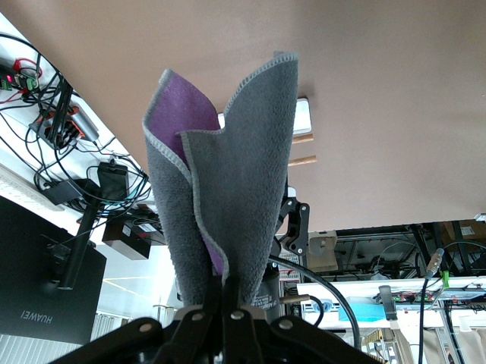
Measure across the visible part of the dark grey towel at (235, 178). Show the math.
Physical span ≈ 7.7 cm
Endpoints: (150, 178), (285, 178)
Span in the image = 285 − 150 = 135 px
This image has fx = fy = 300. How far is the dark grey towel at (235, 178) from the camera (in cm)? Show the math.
Depth = focal length × physical span ÷ span in the image = 300 × 7.7 ÷ 135 = 17.1 cm
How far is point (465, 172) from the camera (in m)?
0.860
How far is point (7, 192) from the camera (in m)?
0.923
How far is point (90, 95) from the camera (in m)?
0.641
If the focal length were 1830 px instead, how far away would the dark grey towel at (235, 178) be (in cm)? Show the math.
Depth = focal length × physical span ÷ span in the image = 1830 × 7.7 ÷ 135 = 104.4 cm
